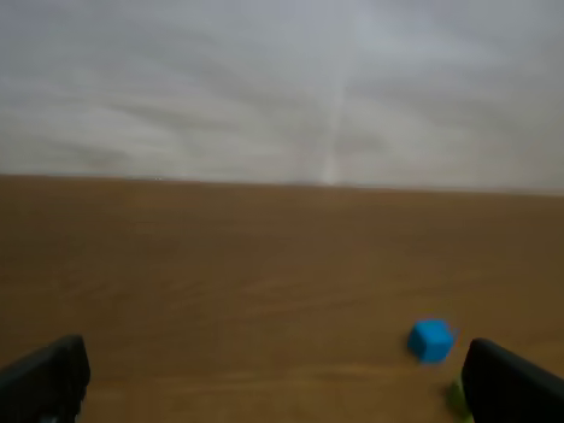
Measure the width of the blue cube from the image.
A. 22cm B. 7cm C. 12cm D. 4cm
D
Depth estimate for the blue cube, please.
A. 66cm B. 127cm C. 34cm D. 18cm
C
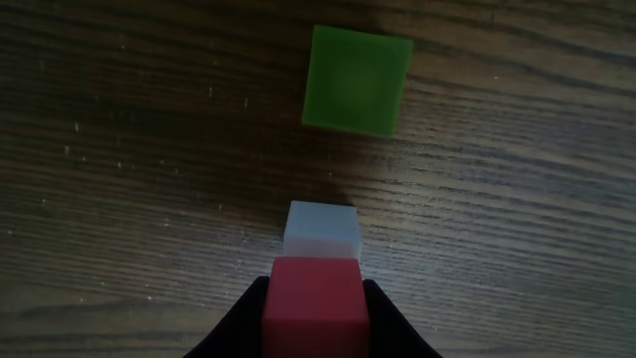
Depth estimate for the green cube, please.
A. 5cm B. 3cm C. 2cm D. 8cm
D
